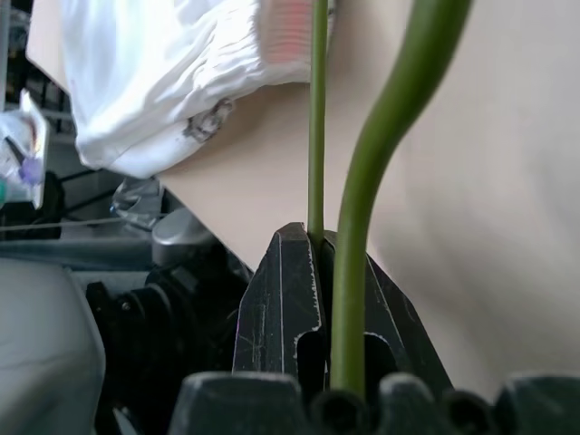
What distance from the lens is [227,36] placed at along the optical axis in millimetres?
152

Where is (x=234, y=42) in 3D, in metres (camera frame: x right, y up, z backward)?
(-0.023, 0.073, -0.150)

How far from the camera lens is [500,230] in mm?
114

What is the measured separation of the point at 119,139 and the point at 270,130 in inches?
5.57

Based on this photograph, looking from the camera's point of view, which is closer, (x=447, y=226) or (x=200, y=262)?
(x=447, y=226)

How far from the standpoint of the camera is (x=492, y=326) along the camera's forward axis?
0.11 metres

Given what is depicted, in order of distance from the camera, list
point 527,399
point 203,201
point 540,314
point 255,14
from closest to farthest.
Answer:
point 527,399
point 540,314
point 255,14
point 203,201

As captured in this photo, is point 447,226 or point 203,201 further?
point 203,201

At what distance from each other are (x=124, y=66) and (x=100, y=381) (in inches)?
9.27

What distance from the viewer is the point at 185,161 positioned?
0.22 meters

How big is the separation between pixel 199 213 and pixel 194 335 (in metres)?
0.18

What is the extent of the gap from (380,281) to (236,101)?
137 millimetres

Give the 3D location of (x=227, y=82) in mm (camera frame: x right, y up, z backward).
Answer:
(-28, 62, -165)

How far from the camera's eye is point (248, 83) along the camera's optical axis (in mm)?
157

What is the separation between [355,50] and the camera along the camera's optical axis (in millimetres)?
142

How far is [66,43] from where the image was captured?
1.060 feet

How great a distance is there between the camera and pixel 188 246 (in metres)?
0.45

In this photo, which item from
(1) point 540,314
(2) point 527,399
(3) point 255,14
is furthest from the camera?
(3) point 255,14

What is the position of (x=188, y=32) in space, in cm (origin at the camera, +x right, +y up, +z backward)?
(-4.9, 9.0, -17.4)

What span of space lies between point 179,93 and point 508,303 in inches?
6.69

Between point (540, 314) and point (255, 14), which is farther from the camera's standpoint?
point (255, 14)

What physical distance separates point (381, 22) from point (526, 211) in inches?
3.38

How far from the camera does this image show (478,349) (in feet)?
0.38
